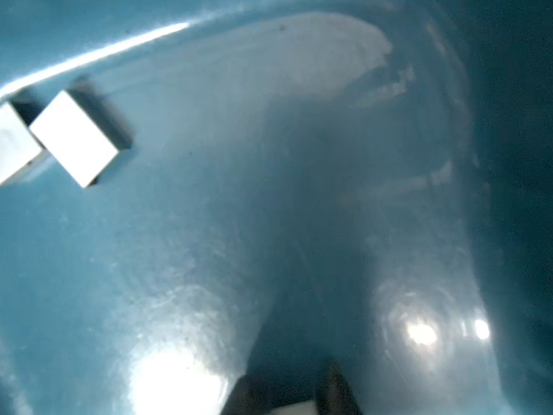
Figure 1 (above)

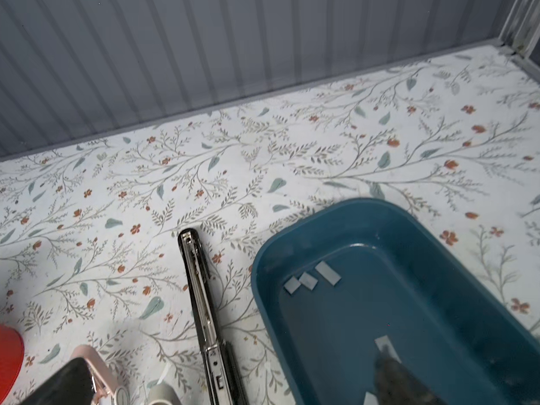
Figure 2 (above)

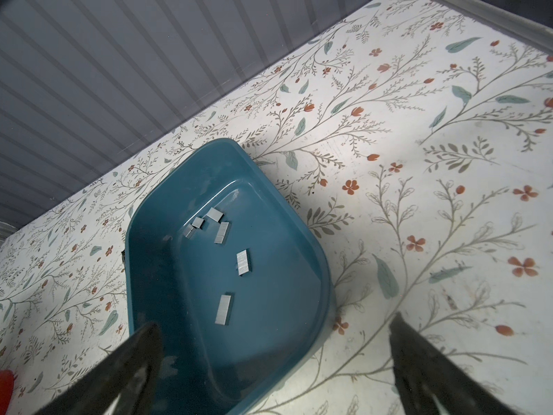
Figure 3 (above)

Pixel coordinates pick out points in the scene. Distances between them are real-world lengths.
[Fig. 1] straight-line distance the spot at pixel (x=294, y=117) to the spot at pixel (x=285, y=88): 6 millimetres
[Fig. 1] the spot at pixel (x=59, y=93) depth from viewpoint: 79 millimetres
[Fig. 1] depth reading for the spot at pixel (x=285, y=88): 79 millimetres
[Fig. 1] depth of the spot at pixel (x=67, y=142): 81 millimetres
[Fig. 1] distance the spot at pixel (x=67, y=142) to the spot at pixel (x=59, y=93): 10 millimetres
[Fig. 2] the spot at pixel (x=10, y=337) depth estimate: 312 millimetres
